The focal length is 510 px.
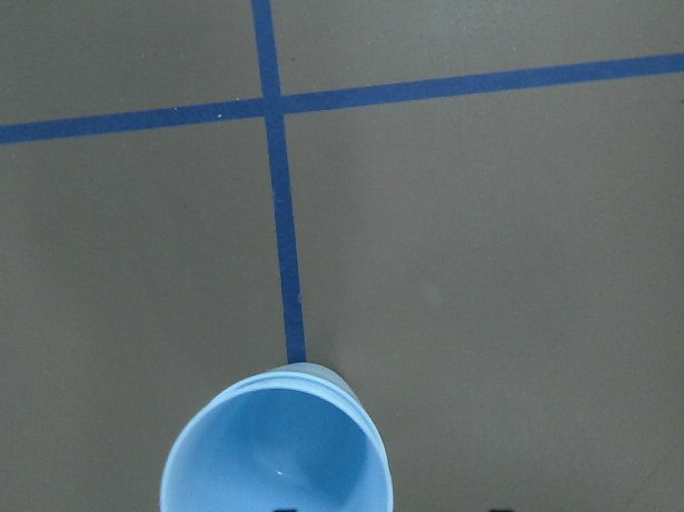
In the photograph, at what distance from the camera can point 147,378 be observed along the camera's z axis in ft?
0.90

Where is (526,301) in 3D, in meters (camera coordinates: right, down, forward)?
(0.098, 0.024, 0.271)

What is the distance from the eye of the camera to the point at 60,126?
0.28 metres

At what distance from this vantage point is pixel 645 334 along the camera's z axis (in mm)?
269

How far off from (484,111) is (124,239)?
0.20 m

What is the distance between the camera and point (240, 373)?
274 millimetres

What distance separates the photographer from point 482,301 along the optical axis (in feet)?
0.89

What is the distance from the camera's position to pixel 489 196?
272 millimetres

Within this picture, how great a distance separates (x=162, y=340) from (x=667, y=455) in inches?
10.80

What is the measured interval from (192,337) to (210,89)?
0.438 ft

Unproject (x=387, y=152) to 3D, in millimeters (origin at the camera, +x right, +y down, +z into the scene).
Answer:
(24, -55, 274)

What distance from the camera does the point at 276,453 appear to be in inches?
10.51

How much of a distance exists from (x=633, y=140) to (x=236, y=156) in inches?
8.35

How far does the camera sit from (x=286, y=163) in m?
0.28

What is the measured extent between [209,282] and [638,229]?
0.23 meters

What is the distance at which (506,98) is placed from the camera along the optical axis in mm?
273

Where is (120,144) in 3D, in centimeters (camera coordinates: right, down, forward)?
(-11.9, -6.0, 27.7)
